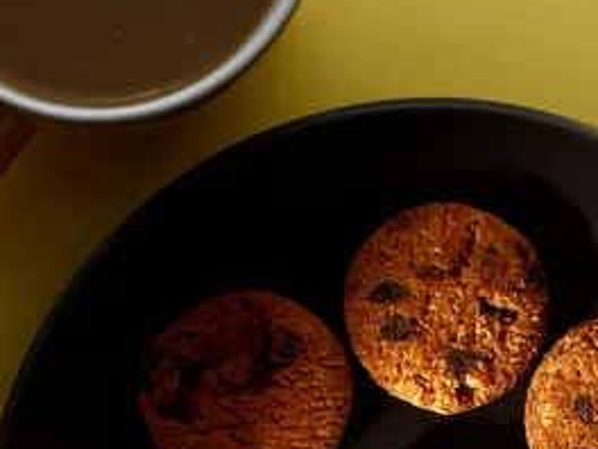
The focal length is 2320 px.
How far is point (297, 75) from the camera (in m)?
0.505
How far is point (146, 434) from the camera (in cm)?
50.6
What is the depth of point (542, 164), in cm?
49.3
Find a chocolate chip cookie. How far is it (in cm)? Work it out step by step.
Pixel: (447, 307)
Edges: (422, 207), (472, 407)
Size in the image = sqrt((472 - 422)**2 + (407 - 207)**2) = 206 px
True size ~ 4.4 cm
Depth = focal length * true size / size in the image = 2320 * 4.4 / 206 = 49.6 cm
